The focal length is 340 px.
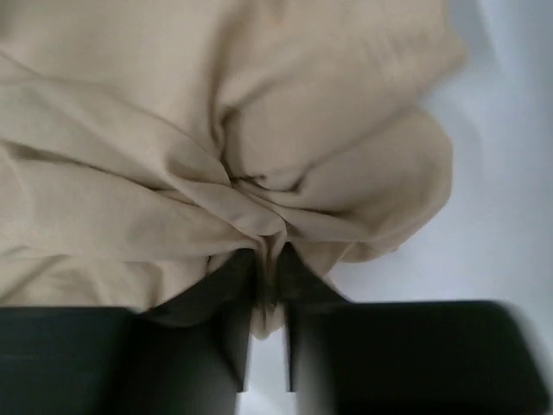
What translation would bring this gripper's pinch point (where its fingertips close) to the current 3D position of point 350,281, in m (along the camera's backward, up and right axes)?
(-0.062, -0.027, 0.050)

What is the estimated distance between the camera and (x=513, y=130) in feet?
0.469

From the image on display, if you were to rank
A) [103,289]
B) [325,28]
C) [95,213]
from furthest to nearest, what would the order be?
[103,289] > [95,213] > [325,28]

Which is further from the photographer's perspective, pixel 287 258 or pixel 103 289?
pixel 103 289

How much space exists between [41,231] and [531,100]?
0.689 ft

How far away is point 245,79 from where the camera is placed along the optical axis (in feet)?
0.395

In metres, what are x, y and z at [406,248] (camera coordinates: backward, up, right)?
(-0.189, -0.020, 0.071)

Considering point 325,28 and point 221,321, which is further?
point 325,28

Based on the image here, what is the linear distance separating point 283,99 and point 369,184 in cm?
4.5

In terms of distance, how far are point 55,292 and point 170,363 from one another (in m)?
0.159

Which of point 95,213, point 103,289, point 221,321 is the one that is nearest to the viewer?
point 221,321

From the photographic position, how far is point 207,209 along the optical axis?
0.436 ft

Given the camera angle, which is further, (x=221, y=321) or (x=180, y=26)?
(x=180, y=26)

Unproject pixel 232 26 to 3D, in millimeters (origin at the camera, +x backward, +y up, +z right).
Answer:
(-115, 64, -16)

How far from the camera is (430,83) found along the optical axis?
0.390ft

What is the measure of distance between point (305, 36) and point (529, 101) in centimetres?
9.6

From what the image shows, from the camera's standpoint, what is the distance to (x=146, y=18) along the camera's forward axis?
0.121m

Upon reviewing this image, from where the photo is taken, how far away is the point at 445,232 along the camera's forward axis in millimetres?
177

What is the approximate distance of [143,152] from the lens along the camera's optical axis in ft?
0.414

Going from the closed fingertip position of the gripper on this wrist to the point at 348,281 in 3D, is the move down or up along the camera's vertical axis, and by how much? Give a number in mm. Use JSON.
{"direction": "down", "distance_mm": 27}

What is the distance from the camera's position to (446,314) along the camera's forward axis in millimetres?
33

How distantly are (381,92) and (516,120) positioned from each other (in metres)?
0.068

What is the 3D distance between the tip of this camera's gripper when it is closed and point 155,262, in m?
0.051

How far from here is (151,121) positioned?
4.98 inches

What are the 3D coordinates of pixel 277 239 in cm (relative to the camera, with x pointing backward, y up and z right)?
(-13.4, -1.1, 0.0)

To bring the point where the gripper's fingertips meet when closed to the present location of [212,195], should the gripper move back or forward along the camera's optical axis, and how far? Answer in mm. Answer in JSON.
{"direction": "back", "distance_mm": 19}

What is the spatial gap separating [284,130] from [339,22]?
4.0cm
